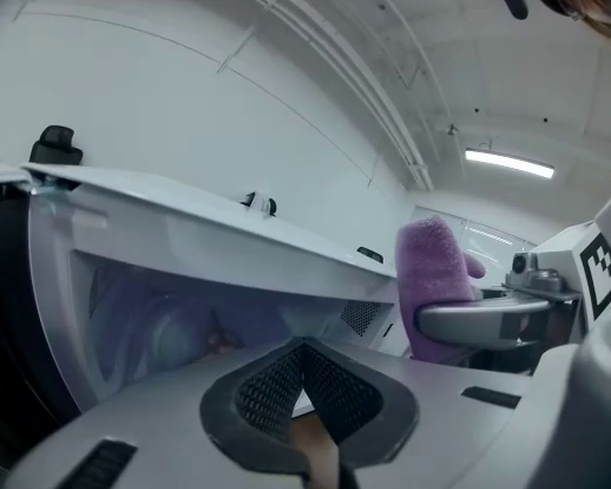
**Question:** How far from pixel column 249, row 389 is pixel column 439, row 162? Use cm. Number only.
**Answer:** 446.7

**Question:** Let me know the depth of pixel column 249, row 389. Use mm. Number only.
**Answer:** 59

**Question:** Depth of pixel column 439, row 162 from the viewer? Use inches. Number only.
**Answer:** 120.0

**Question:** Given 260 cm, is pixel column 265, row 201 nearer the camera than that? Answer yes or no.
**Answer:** yes

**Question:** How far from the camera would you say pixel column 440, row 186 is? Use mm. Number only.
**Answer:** 3065

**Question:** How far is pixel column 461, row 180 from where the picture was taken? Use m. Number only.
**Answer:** 2.768

